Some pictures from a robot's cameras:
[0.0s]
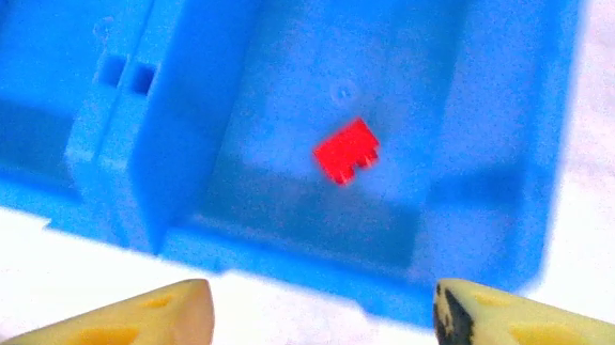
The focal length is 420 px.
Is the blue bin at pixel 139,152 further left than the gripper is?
Yes
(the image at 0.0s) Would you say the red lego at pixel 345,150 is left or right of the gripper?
Easy: right.
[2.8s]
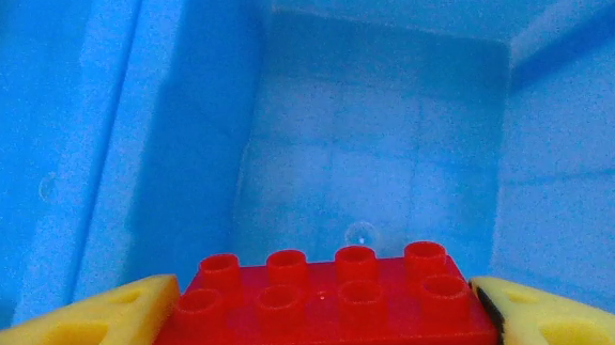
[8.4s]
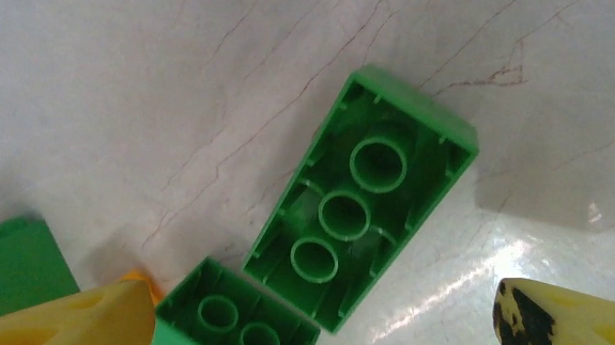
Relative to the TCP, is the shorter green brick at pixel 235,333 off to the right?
No
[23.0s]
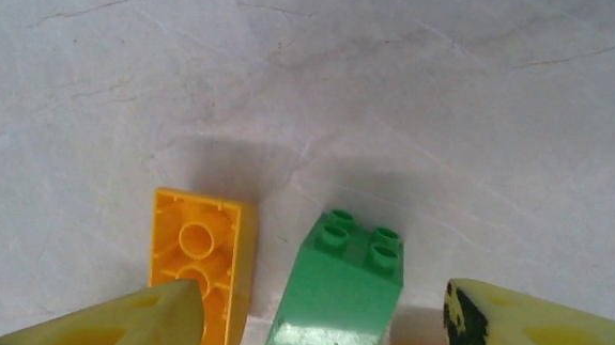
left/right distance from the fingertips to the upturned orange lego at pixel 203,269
That's 4.0cm left.
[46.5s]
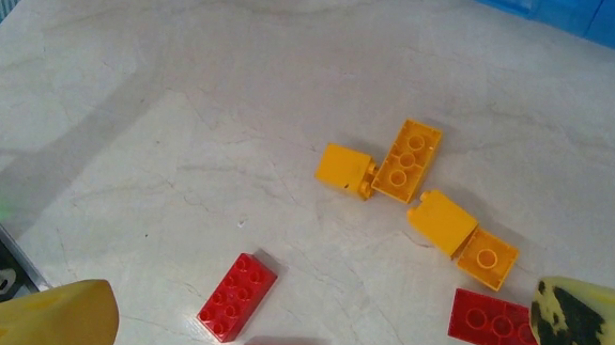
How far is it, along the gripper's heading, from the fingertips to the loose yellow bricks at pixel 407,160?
Close to 22.4cm.
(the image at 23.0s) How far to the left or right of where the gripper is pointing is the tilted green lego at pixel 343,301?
Around 0.6cm right.
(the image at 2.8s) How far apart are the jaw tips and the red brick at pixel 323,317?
Around 1.8cm, I'd say.
